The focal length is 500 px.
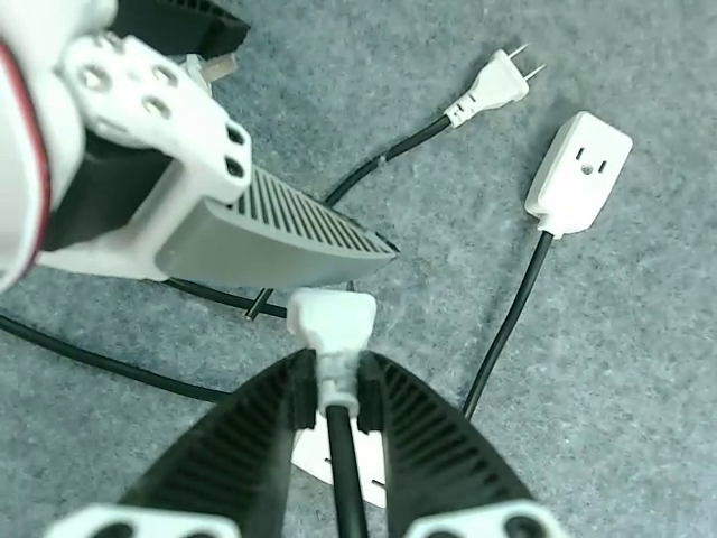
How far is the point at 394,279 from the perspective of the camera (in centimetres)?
23.2

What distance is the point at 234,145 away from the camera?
0.354 ft

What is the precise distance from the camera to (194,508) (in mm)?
78

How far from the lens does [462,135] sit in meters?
0.240

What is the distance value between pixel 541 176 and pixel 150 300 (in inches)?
7.19

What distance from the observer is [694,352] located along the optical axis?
0.801 feet

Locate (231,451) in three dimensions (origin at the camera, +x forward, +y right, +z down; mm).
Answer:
(92, -25, 33)

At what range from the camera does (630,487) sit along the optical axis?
0.777ft

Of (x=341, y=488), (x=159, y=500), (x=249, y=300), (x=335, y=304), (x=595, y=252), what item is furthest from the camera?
(x=595, y=252)

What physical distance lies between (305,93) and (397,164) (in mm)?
53

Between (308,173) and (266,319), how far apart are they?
6.9 centimetres

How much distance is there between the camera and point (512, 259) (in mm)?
238

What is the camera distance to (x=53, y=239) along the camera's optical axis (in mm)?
96

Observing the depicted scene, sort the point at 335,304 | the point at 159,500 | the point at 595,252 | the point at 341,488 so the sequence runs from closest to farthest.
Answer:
1. the point at 159,500
2. the point at 341,488
3. the point at 335,304
4. the point at 595,252

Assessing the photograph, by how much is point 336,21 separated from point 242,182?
0.534ft

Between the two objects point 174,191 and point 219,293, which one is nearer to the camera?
point 174,191

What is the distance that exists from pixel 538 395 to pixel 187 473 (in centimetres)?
18.7

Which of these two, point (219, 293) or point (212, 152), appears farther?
point (219, 293)

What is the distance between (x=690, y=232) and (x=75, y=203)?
26.1cm

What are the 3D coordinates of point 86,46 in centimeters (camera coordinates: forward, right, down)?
(8.7, -4.9, -3.8)

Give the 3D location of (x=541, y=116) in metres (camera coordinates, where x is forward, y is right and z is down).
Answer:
(0.244, 0.082, -0.074)

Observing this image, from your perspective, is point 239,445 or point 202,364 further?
point 202,364

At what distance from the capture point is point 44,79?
0.268ft
